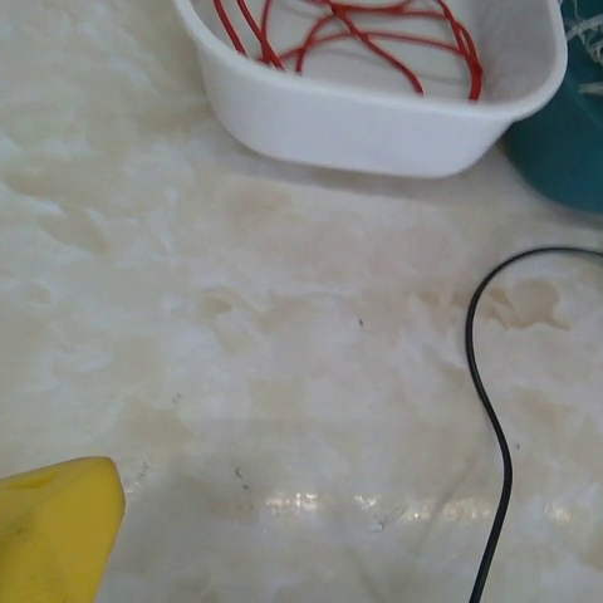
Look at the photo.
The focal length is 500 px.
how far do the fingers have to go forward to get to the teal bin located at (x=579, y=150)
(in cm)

16.4 centimeters

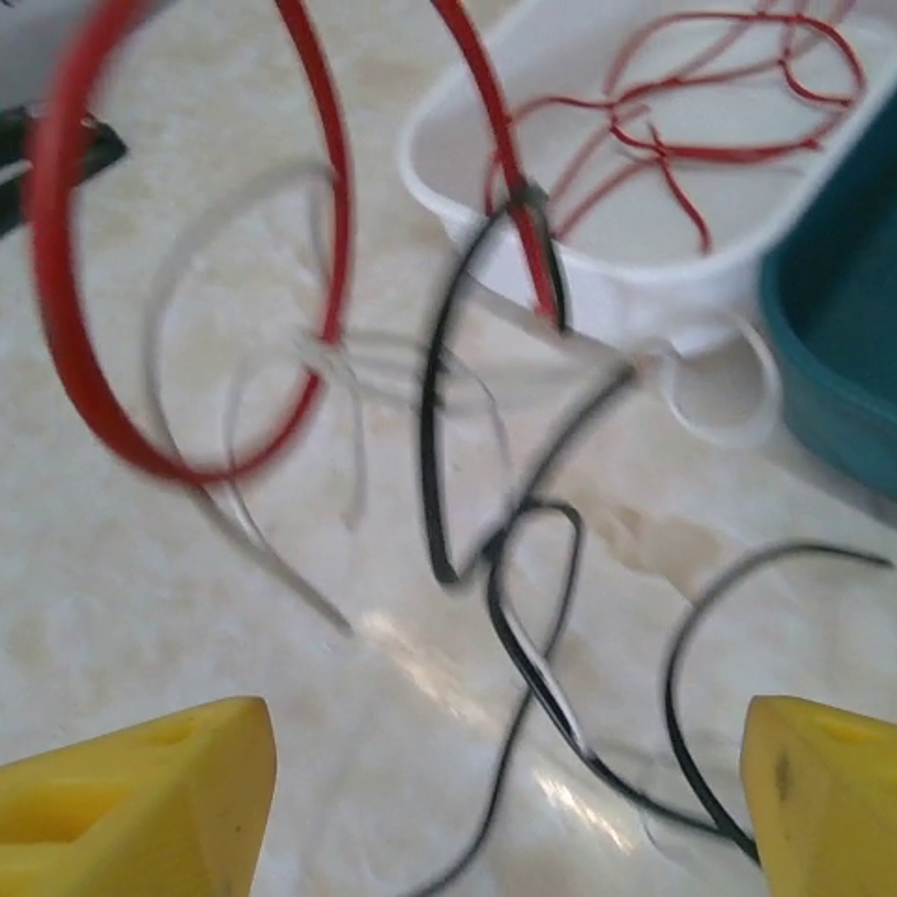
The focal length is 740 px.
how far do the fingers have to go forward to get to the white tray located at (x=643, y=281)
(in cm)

16.5 centimeters

